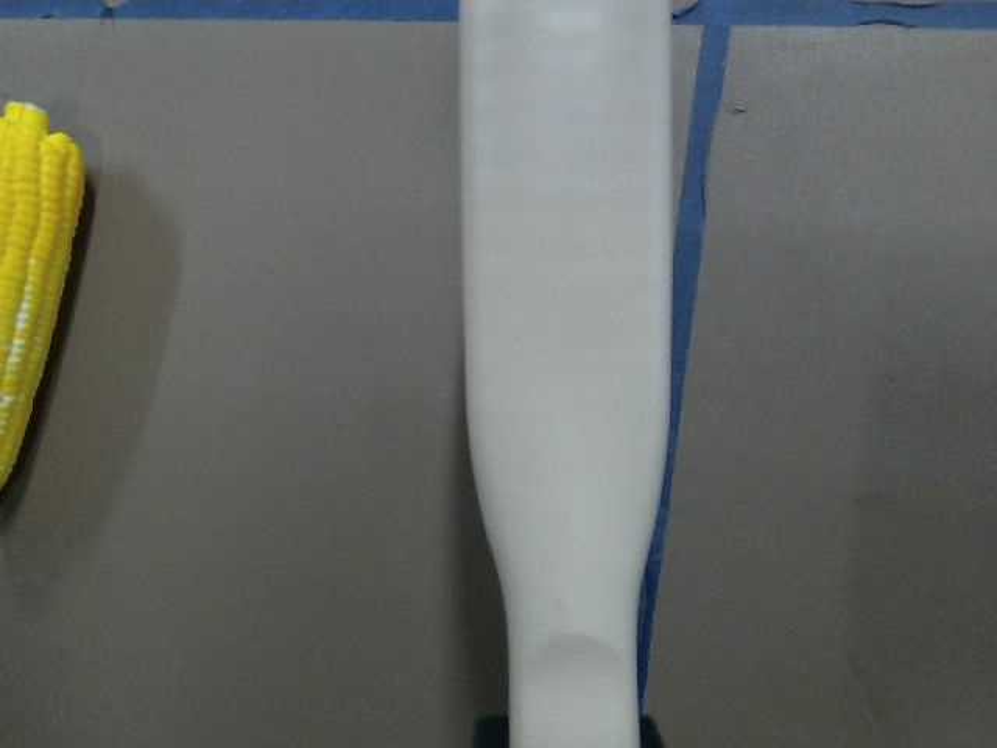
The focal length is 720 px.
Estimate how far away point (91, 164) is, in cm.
32.2
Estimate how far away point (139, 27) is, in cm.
32.2
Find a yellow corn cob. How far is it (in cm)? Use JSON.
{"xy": [39, 162], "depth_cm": 29.4}
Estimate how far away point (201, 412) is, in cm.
30.2
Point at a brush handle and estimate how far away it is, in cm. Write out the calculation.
Pixel: (577, 299)
Opposite edges: (466, 374), (667, 373)
Apparent size = √((667 − 466)² + (374 − 373)²) = 201 px
Real size ≈ 4.4 cm
Distance from the camera = focal length × real size / apparent size = 720 × 4.4 / 201 = 15.8 cm
